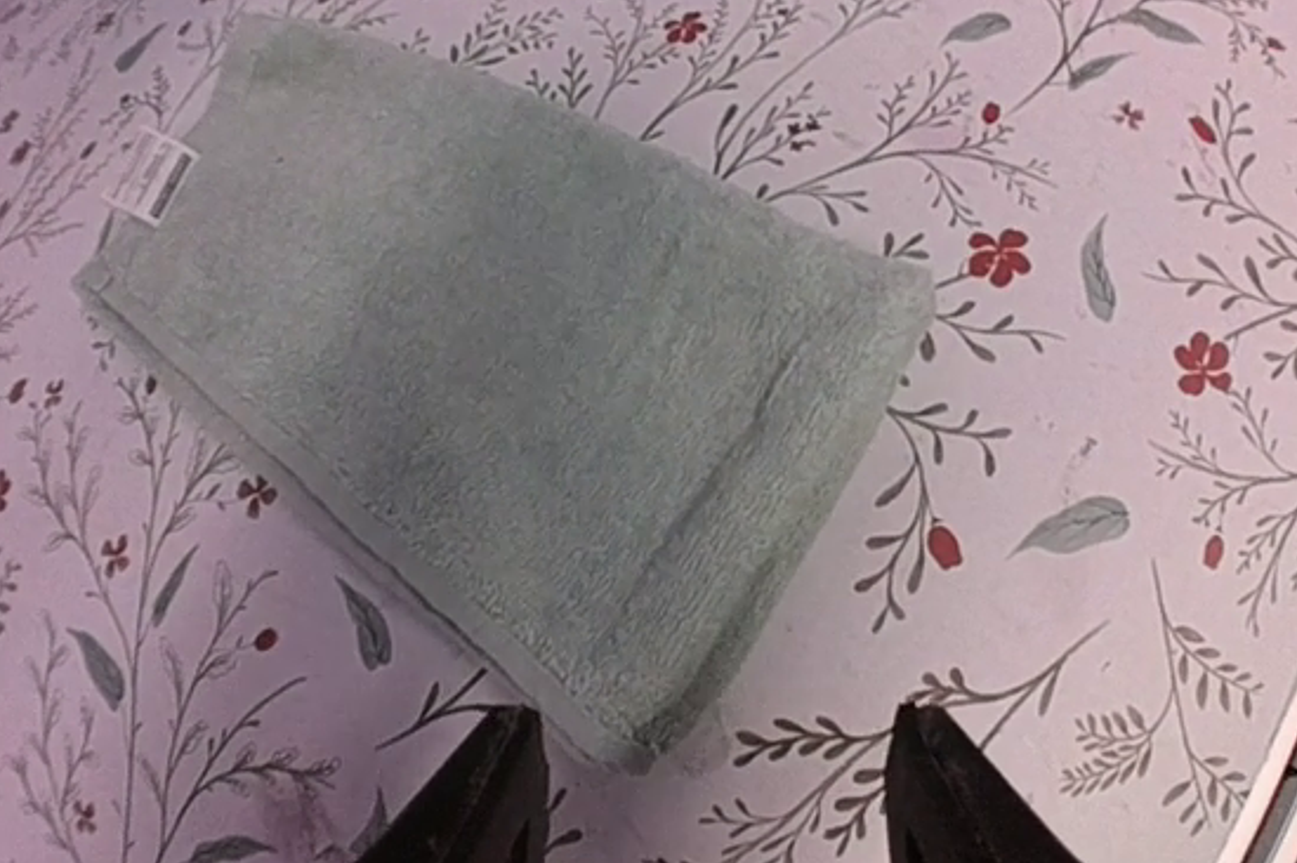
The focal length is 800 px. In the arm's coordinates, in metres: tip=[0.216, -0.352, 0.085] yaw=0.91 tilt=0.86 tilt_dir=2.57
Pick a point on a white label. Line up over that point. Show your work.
White label: pixel (159, 161)
Where the gripper would land: (755, 711)
Gap right in the image ≈ -0.228 m
Gap up in the image ≈ 0.176 m
Image right, in the arm's axes = (cos(yaw), sin(yaw)) = (cos(0.91), sin(0.91)) = (0.614, 0.790)
Image up, in the arm's axes = (-sin(yaw), cos(yaw)) = (-0.790, 0.614)
Move = gap right · image right + gap up · image up = -0.228 · (0.614, 0.790) + 0.176 · (-0.790, 0.614) = (-0.279, -0.072) m
New position = tip + move = (0.216, -0.352) + (-0.279, -0.072) = (-0.063, -0.424) m
Length of the move = √((-0.279)² + (-0.072)²) = 0.288 m
Already lined up (within 0.02 m)? 0.288 ≥ 0.02, so no
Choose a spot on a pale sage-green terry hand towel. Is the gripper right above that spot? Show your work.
Pale sage-green terry hand towel: pixel (583, 385)
Where the gripper would land: (755, 711)
Gap right in the image ≈ -0.043 m
Gap up in the image ≈ 0.079 m
Image right, in the arm's axes = (cos(yaw), sin(yaw)) = (cos(0.91), sin(0.91)) = (0.614, 0.790)
Image up, in the arm's axes = (-sin(yaw), cos(yaw)) = (-0.790, 0.614)
Move = gap right · image right + gap up · image up = -0.043 · (0.614, 0.790) + 0.079 · (-0.790, 0.614) = (-0.089, 0.015) m
New position = tip + move = (0.216, -0.352) + (-0.089, 0.015) = (0.127, -0.337) m
Length of the move = √((-0.089)² + 0.015²) = 0.090 m
Lined up (within 0.02 m)? 0.090 ≥ 0.02, so no
